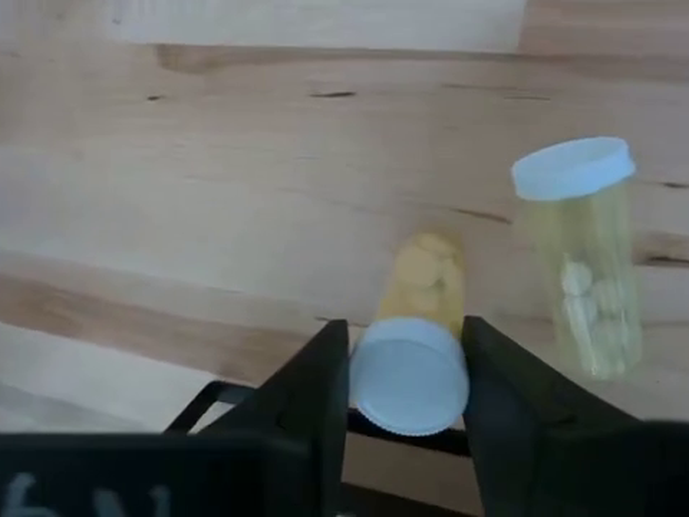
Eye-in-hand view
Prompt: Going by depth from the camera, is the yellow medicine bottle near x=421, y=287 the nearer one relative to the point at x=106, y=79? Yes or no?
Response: yes

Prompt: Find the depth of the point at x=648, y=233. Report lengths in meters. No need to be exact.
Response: 0.13 m

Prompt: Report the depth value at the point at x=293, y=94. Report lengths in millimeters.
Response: 143 mm

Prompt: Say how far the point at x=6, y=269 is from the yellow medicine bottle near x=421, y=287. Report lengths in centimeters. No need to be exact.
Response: 20 cm

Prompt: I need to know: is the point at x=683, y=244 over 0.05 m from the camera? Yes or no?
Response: yes

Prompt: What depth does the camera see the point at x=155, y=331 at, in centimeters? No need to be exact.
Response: 20 cm

